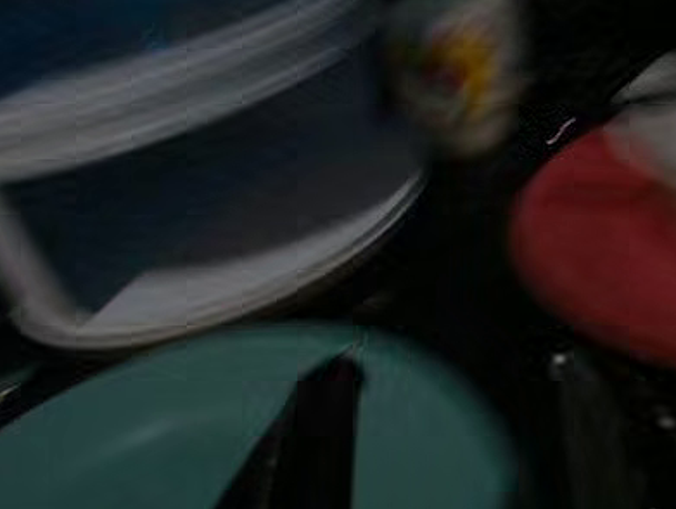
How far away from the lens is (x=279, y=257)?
347mm

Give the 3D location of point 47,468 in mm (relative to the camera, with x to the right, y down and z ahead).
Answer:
(-104, 77, 261)

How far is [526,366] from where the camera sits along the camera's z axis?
9.39 inches

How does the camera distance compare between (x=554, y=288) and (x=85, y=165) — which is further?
(x=85, y=165)

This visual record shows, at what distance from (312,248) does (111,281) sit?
0.343 ft

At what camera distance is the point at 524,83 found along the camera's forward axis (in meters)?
0.416

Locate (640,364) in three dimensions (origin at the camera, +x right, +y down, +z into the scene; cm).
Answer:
(10.0, 3.6, 22.4)

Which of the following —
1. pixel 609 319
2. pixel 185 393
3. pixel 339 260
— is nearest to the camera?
pixel 609 319

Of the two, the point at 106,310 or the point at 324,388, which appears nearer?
the point at 324,388

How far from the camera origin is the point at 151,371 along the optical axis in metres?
0.289

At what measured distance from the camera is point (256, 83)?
1.006 ft

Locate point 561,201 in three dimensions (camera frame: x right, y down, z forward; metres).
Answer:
(0.099, -0.024, 0.308)

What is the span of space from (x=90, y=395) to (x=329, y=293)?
11.0cm

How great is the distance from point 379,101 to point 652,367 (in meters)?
0.273

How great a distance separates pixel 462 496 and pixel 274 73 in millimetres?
197

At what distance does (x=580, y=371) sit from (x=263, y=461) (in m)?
0.042

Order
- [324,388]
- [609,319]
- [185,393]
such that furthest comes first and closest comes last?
[185,393]
[609,319]
[324,388]

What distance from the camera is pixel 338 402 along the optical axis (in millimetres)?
94

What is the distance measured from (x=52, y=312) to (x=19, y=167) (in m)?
0.074

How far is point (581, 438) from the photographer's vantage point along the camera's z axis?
81 mm

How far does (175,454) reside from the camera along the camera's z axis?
0.254m

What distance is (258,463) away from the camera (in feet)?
0.264
